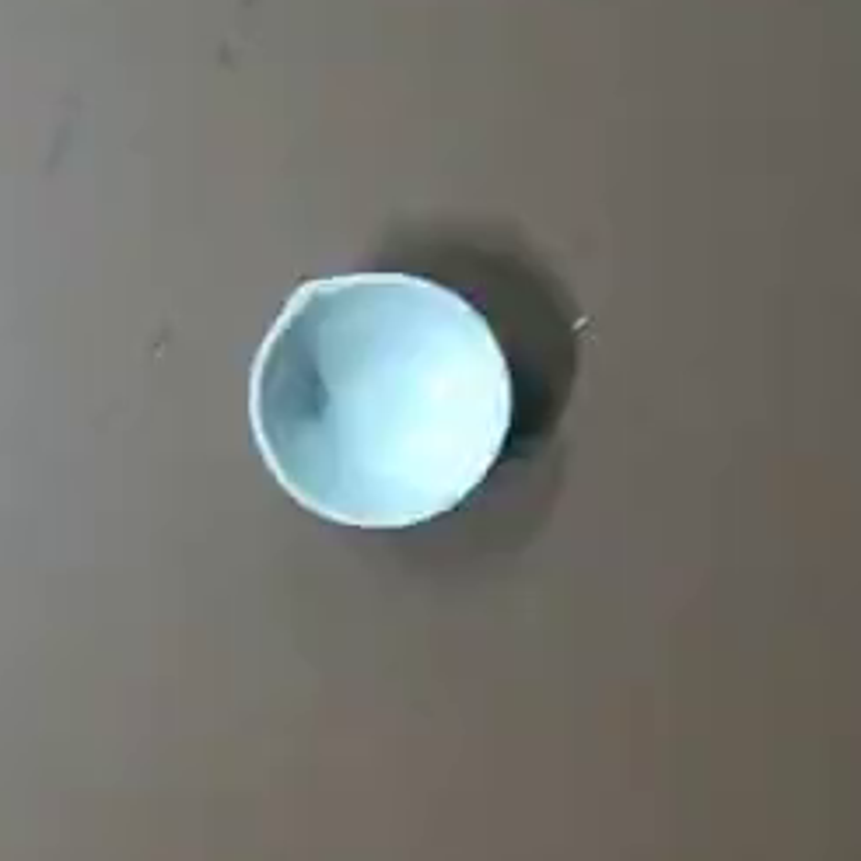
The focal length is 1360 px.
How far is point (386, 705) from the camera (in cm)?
40.0
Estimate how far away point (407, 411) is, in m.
0.359
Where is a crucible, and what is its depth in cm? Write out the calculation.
Location: (383, 400)
Endpoints: (250, 402), (512, 402)
Span in the image = 512 − 250 = 262 px
Actual span ≈ 6.7 cm
Distance from the camera = focal length × actual span / span in the image = 1360 × 6.7 / 262 = 34.8 cm
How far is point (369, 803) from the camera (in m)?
0.412
